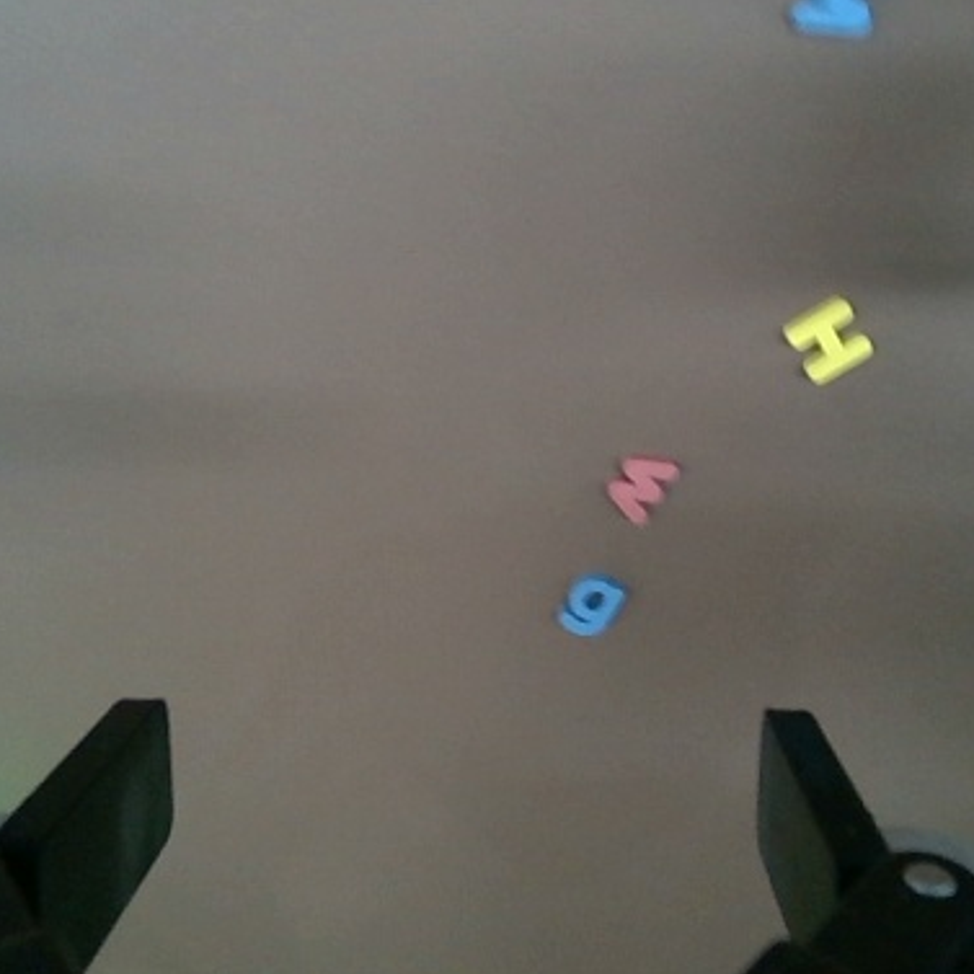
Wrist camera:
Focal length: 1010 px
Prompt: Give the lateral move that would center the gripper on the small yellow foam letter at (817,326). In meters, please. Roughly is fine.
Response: 0.14 m to the right

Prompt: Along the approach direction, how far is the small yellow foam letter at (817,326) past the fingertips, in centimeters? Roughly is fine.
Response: ~31 cm

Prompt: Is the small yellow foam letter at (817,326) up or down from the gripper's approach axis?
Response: up

